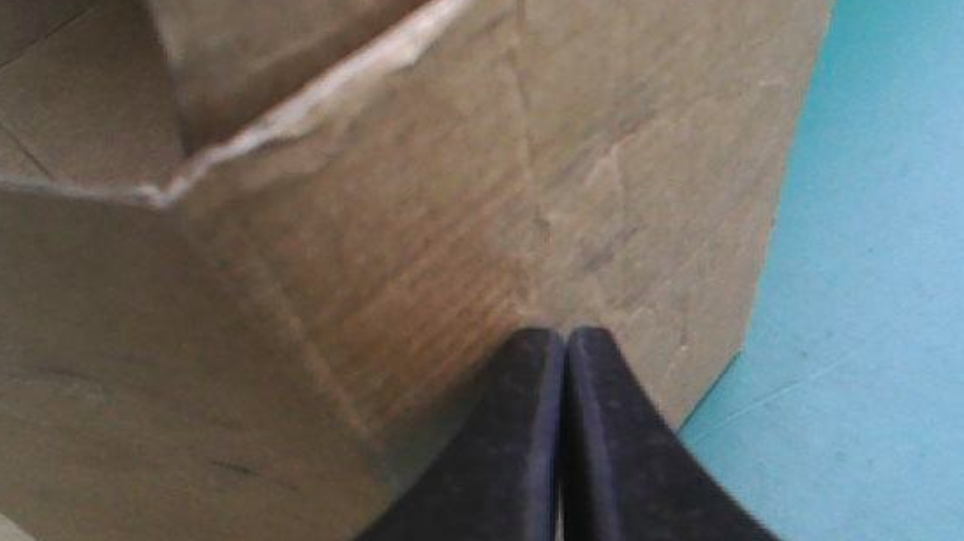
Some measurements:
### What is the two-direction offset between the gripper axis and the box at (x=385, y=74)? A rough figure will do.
left: 2cm, up: 5cm

